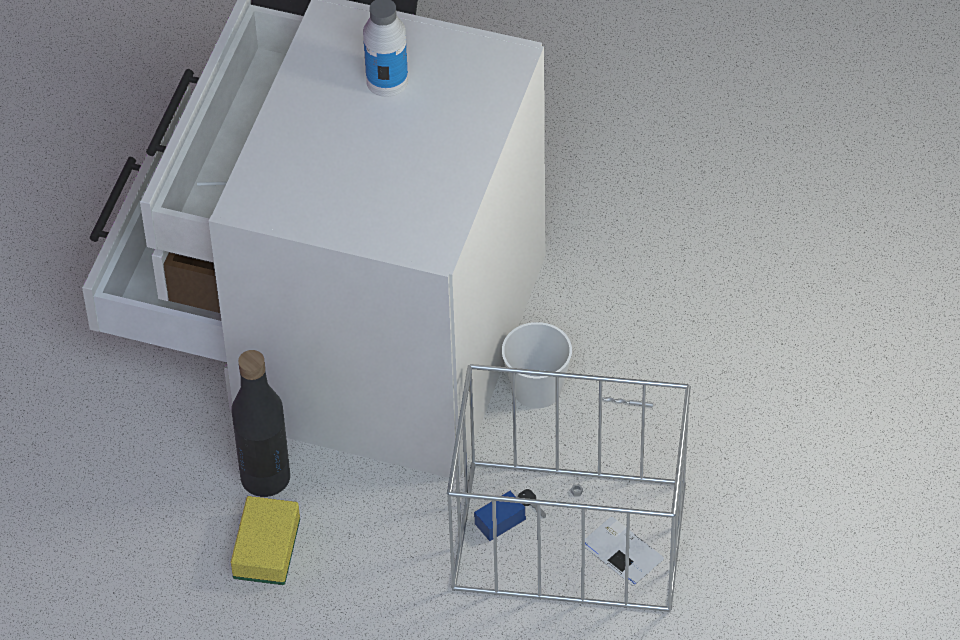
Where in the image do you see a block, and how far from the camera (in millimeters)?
[503,516], 3988 millimeters

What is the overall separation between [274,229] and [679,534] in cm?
61.6

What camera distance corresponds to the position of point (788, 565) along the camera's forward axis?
397.0cm

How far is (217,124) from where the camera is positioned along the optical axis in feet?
13.086

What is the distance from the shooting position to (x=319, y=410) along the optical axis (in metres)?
4.027

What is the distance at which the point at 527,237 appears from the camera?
13.507 ft

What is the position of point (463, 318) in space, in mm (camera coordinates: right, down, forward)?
(-19, -2, 3859)

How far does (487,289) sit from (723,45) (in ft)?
2.243

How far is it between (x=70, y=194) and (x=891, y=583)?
116.8cm

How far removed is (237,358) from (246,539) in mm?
213

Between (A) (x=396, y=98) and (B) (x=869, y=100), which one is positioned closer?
(A) (x=396, y=98)

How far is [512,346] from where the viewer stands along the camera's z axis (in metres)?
4.099

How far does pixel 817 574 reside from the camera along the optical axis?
396.1 cm

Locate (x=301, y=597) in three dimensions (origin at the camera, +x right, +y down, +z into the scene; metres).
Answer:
(-0.208, 0.323, 3.956)

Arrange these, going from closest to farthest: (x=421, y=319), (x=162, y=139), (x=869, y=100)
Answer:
(x=421, y=319), (x=162, y=139), (x=869, y=100)

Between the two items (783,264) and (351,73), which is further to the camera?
(783,264)

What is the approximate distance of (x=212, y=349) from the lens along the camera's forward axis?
4.024 metres

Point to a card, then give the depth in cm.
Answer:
(615,550), 398.6 cm

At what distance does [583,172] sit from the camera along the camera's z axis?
14.239 feet
